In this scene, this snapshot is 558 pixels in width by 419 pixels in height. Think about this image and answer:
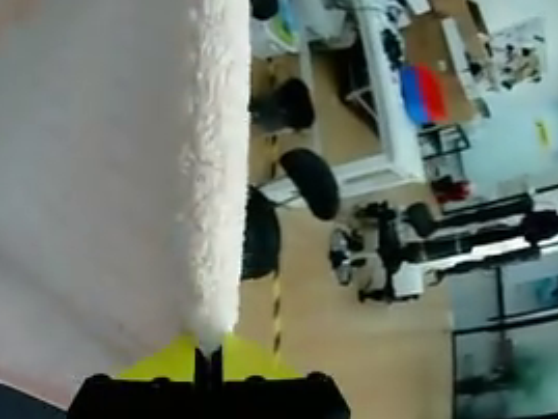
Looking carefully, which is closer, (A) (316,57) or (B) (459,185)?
(A) (316,57)

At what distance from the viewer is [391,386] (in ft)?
9.194

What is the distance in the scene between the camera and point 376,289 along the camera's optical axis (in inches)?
108.39

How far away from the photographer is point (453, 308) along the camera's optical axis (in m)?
4.072

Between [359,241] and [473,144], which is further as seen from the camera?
[473,144]

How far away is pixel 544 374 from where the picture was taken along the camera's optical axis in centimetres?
323.8

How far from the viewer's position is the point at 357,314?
2581 mm

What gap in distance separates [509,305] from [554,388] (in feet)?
3.127

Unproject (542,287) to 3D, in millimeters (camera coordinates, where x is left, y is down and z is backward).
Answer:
(-2518, 750, -3558)

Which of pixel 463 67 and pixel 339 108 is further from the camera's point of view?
pixel 339 108

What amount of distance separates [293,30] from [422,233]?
1.324 m

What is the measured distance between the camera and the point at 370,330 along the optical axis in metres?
2.670

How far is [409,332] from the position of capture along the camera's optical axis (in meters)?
3.216

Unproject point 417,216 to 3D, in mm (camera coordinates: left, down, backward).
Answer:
(-799, 47, -2422)

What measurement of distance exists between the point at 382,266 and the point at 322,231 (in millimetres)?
592

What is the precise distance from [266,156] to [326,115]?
2.381 feet

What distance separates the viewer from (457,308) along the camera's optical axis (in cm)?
403.4

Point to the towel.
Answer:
(88, 148)
